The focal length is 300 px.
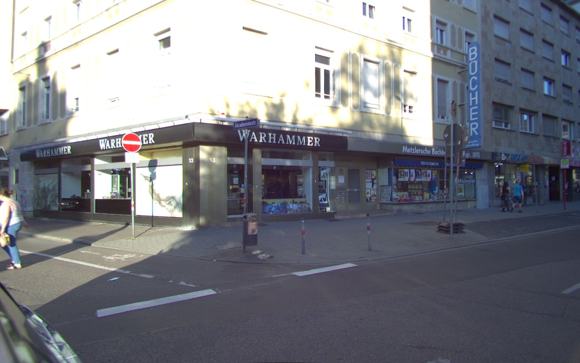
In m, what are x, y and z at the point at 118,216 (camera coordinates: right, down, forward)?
(-7.22, 1.52, 13.06)

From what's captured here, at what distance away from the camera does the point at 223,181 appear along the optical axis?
11057 millimetres

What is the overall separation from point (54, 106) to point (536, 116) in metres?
32.5

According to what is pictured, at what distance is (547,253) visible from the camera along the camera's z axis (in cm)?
712

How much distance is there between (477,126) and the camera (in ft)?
56.1

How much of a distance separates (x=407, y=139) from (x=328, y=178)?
501cm

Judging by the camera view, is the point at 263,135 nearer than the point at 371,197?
Yes

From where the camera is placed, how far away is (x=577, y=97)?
2635cm

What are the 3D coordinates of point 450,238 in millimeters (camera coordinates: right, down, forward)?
(5029, 1725, 9209)

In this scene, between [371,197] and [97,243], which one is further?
[371,197]

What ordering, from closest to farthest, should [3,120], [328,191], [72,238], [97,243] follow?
[97,243] < [72,238] < [328,191] < [3,120]

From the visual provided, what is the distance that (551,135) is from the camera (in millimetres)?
24306

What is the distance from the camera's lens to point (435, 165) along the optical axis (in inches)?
654

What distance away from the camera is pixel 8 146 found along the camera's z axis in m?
19.4

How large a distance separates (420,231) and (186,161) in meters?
8.61

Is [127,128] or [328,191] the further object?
[328,191]

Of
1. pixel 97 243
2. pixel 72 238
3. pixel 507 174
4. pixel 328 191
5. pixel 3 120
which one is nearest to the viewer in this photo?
pixel 97 243

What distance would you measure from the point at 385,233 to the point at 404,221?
12.2 ft

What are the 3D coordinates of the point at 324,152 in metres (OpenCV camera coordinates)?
(1.74, -1.18, 13.27)

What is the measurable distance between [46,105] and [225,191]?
13.8 meters

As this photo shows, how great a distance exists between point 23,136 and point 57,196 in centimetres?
561

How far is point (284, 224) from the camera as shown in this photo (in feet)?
39.4

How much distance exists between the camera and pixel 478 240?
29.4ft
